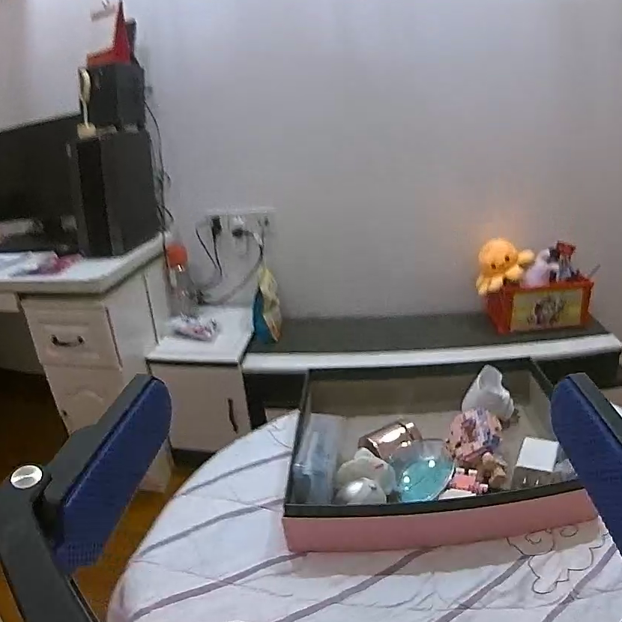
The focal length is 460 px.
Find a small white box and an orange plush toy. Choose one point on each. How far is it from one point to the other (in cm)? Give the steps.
Small white box: pixel (539, 456), depth ≈ 38.8 cm
Orange plush toy: pixel (502, 263), depth ≈ 136.8 cm
Offset across the image ≈ 30.8 cm
Depth offset = 136.8 - 38.8 = 98.0 cm
Total distance = √(offset across the image² + depth offset²) = √(30.8² + 98.0²) = 102.7 cm
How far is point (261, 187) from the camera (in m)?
1.481
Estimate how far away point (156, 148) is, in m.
1.449
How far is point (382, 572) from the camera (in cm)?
29.5
